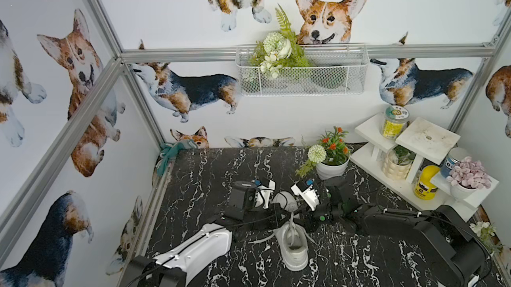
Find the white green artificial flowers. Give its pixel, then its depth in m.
(277, 52), 0.801 m
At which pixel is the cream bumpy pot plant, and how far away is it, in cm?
(396, 166), 106.4 cm
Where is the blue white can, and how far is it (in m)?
(455, 156), 0.872 m
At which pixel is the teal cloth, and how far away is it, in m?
(169, 151), 1.203 m
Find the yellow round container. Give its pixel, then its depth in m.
(425, 190), 1.005 m
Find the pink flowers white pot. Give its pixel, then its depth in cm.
(467, 176), 80.3 cm
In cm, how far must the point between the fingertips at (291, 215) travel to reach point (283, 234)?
6.7
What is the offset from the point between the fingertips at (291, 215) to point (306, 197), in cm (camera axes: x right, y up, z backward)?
4.3, 5.6, 4.0
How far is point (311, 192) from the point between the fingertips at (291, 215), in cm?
9.6
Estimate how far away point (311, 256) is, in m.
0.93
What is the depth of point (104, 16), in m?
0.84
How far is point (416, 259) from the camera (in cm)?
92.7
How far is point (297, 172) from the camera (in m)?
1.04
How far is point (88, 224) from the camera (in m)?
0.79
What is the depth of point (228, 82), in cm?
103.7
